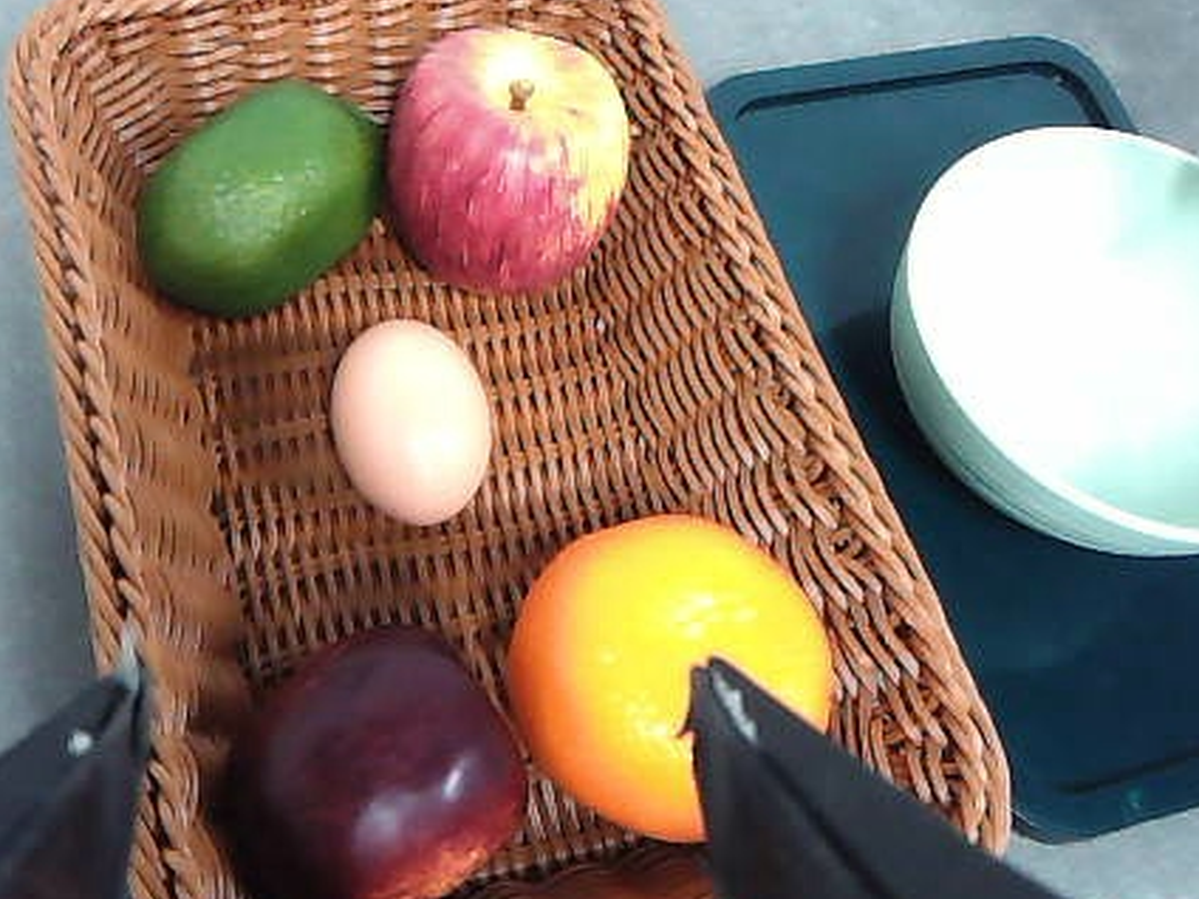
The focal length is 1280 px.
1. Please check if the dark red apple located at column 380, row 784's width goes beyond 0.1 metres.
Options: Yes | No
No
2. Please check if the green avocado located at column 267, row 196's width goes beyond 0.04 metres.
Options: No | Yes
Yes
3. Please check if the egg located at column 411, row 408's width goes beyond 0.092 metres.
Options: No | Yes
No
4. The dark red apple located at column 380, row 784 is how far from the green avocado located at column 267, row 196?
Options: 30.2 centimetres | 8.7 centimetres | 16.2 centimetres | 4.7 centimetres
16.2 centimetres
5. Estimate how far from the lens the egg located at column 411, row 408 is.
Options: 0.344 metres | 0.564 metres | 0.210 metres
0.344 metres
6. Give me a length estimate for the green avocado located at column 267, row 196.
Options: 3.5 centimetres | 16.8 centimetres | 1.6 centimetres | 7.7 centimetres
7.7 centimetres
